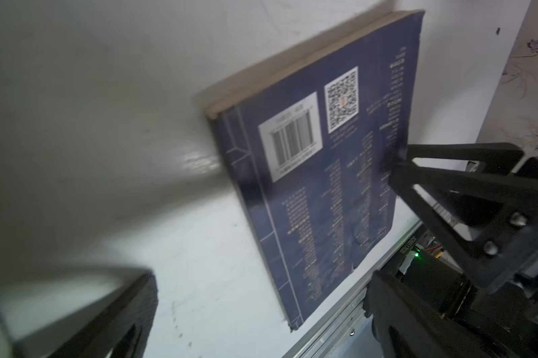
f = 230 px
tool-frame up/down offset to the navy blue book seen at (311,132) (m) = 0.05 up
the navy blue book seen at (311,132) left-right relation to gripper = right
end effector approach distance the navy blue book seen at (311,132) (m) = 0.04
